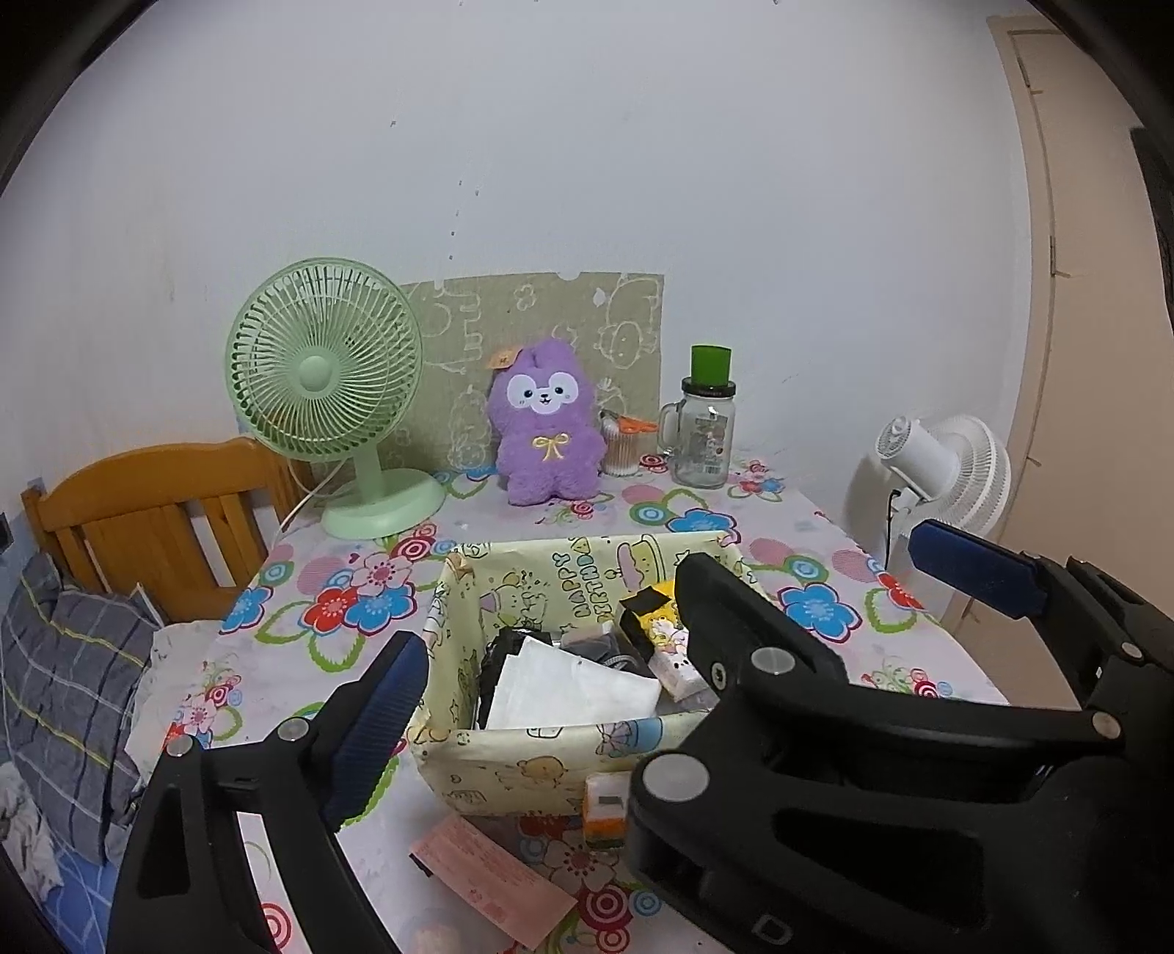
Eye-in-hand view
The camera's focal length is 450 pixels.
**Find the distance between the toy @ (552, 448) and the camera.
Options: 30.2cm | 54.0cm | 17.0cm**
54.0cm

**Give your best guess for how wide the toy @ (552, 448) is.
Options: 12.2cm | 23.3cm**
12.2cm

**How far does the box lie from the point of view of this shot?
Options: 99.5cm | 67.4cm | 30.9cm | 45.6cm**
30.9cm

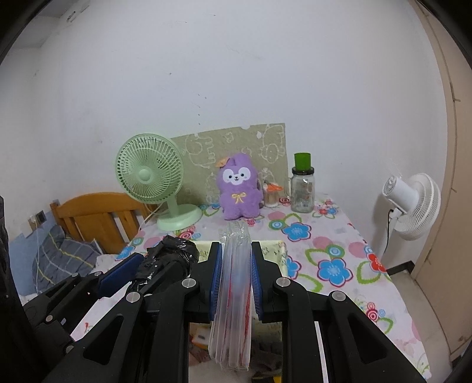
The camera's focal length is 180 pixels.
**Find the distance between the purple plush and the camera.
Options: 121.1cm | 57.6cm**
57.6cm

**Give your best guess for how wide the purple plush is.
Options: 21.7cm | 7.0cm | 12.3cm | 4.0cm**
12.3cm

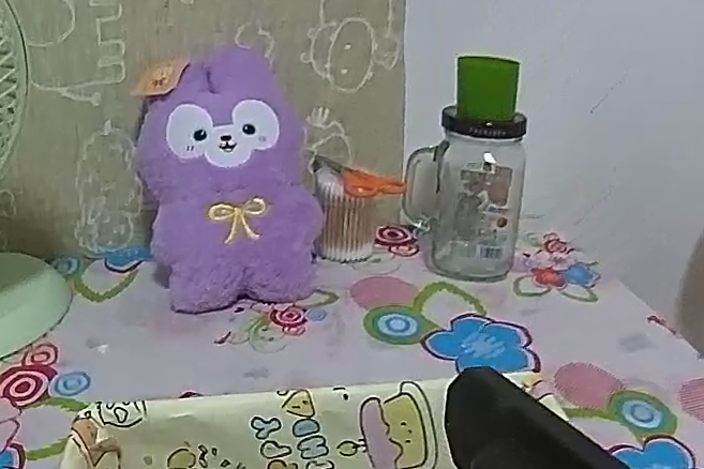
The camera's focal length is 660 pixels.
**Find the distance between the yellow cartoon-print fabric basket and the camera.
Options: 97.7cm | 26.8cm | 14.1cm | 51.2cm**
26.8cm

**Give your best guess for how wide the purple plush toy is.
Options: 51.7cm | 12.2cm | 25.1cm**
12.2cm

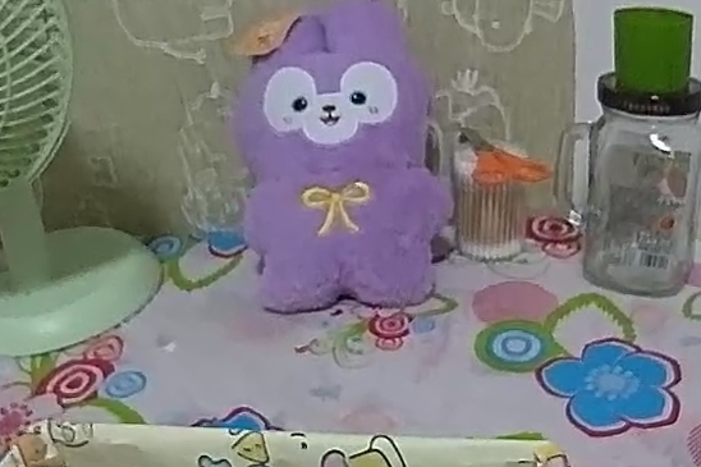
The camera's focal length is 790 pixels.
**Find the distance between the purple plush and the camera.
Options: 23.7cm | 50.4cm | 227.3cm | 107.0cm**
50.4cm

